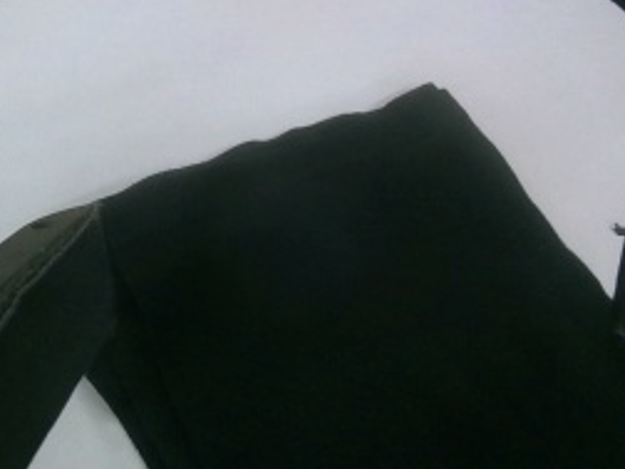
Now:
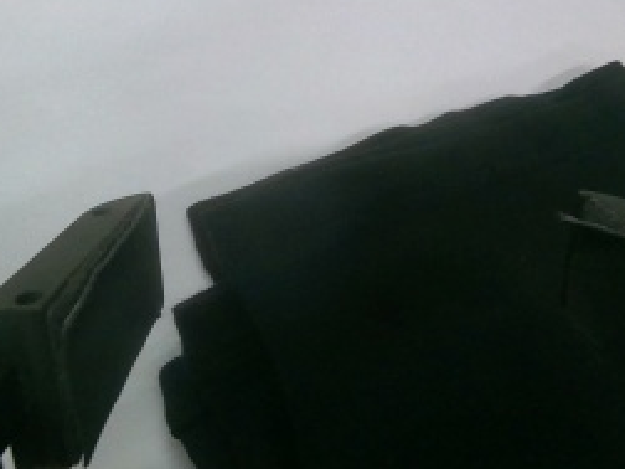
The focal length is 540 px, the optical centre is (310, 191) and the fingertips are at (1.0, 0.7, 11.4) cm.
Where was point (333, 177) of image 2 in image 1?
[197, 180]
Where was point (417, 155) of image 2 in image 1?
[266, 163]
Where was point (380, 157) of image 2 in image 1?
[237, 166]
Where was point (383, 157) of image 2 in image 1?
[239, 166]
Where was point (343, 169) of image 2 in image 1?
[208, 177]
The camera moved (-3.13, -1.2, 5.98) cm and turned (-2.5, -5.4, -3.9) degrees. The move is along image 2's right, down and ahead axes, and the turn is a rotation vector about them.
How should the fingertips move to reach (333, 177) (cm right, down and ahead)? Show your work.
Match in image 1: (197, 180)
Lens distortion: small
Without the rotation = (197, 180) rotated by (2.5, 5.4, 3.9) degrees = (251, 151)
Parallax in x = 251 − 333 = -82 px
Pixels from centre = 251 − 310 = -59 px
Depth = (focal length × move right − pixels from centre × move ahead) / parallax = (540 × (-3.13) − (-59) × 5.98) / (-82) = (-1690.2 − (-352.82)) / (-82) = -1337.38 / (-82) = 16.3 cm
Right of the camera = (x − centre x) × depth / focal length = (333 − 310) × 16.3 / 540 = 0.7 cm
Down from the camera = (y − centre y) × depth / focal length = (177 − 191) × 16.3 / 540 = -0.4 cm
From the fingertips = (right, down, depth) − fingertips = (0.7, -0.4, 16.3) − (1.0, 0.7, 11.4) = (-0.3, -1.1, 4.9) cm
Would closing now pinch that exact spot? no
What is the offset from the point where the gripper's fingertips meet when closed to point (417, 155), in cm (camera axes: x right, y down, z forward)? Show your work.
Match in image 1: (266, 163)
Lens distortion: small
Without the rotation = (266, 163) rotated by (2.5, 5.4, 3.9) degrees = (320, 138)
Parallax in x = 320 − 417 = -97 px
Pixels from centre = 320 − 310 = 10 px
Depth = (focal length × move right − pixels from centre × move ahead) / parallax = (540 × (-3.13) − 10 × 5.98) / (-97) = (-1690.2 − 59.8) / (-97) = -1750 / (-97) = 18.0 cm
Right of the camera = (x − centre x) × depth / focal length = (417 − 310) × 18.0 / 540 = 3.6 cm
Down from the camera = (y − centre y) × depth / focal length = (155 − 191) × 18.0 / 540 = -1.2 cm
From the fingertips = (right, down, depth) − fingertips = (3.6, -1.2, 18.0) − (1.0, 0.7, 11.4) = (2.6, -1.9, 6.6) cm
Would closing now pinch that exact spot? no
